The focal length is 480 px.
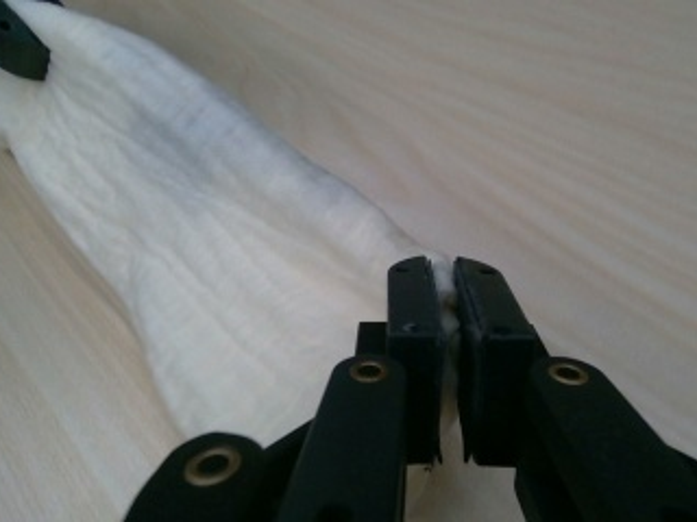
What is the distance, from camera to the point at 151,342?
139 mm

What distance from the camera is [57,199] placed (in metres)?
0.18

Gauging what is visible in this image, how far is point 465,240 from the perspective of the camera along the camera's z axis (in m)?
0.16

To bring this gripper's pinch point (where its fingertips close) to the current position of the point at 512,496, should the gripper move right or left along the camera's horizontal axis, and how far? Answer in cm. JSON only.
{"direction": "right", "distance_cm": 2.3}

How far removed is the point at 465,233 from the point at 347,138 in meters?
0.07

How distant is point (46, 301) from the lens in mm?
175

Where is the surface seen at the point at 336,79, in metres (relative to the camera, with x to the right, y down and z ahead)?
(-0.005, -0.085, 0.222)

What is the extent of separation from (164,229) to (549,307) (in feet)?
0.40

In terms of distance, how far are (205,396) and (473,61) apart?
7.30 inches

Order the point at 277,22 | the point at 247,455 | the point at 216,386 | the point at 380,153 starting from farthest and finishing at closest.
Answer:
1. the point at 277,22
2. the point at 380,153
3. the point at 216,386
4. the point at 247,455

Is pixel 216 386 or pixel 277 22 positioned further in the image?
pixel 277 22

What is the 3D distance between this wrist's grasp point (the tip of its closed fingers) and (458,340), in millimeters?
30

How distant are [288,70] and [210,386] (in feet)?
0.55

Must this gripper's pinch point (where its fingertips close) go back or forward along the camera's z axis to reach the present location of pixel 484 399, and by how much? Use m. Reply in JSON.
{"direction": "back", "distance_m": 0.039}

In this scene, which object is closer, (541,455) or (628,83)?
(541,455)

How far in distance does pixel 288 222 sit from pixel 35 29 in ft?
0.38

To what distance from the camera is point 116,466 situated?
0.14 meters

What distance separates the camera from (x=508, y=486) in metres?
0.12

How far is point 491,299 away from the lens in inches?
3.20

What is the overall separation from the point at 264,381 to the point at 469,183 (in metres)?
0.11

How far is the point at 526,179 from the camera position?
0.17m

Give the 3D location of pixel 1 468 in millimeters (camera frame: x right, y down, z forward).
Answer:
(-98, 59, 144)

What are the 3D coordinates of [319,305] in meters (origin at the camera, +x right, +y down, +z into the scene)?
(-0.007, 0.011, 0.123)

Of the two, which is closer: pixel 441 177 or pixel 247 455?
pixel 247 455

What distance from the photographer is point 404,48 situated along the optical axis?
9.01 inches

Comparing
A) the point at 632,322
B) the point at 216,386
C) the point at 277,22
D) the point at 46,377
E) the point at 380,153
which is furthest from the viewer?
the point at 277,22

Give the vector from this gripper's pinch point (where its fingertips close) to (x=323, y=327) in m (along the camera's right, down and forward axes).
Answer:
(-0.026, 0.010, 0.008)
